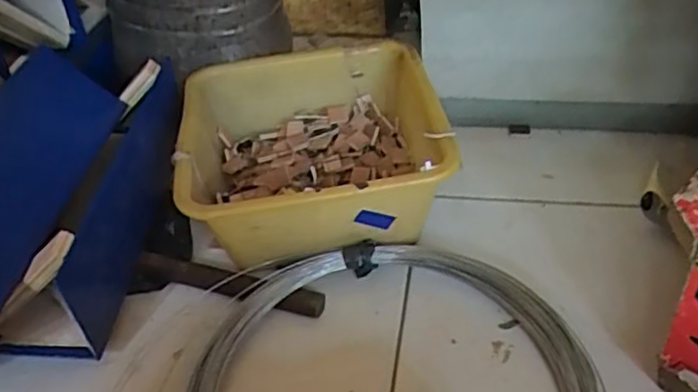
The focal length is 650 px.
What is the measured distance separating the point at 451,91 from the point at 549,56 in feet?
0.395

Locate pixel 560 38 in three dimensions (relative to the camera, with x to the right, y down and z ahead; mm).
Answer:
(243, -180, 744)

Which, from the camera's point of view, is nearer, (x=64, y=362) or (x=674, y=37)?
(x=64, y=362)

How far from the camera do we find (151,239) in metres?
0.682

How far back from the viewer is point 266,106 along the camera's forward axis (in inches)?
31.33

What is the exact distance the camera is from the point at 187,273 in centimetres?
66.3

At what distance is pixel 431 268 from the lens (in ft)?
2.125

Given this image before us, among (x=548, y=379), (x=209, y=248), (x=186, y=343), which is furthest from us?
(x=209, y=248)

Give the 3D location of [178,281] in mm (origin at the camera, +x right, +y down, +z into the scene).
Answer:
(-175, 88, 665)

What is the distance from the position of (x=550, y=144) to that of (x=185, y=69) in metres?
0.460

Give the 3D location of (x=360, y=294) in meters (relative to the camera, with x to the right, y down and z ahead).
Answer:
(0.011, 0.098, 0.645)

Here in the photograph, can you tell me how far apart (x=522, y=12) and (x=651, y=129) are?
0.230 m

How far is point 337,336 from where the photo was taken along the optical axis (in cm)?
63.1

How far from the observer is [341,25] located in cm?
104.8

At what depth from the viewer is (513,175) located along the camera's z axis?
762 millimetres

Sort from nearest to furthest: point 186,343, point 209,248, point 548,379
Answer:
point 548,379
point 186,343
point 209,248

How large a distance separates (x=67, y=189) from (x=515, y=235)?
1.587ft

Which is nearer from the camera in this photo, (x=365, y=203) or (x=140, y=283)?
(x=365, y=203)

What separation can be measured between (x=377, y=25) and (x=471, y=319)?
61.8 cm

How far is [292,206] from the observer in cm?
58.3

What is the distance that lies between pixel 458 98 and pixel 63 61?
46.4cm

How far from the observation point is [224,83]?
0.756 m
